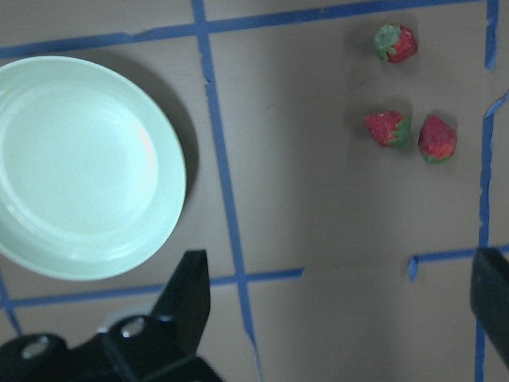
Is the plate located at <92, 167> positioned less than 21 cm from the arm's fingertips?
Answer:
nope
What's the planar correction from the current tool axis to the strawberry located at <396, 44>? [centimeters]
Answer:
right 5.2 / up 8.5
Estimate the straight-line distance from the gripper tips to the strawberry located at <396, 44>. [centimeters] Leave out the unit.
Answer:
22.3
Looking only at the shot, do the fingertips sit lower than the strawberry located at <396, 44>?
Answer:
yep
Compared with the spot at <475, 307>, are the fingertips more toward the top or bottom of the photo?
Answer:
top
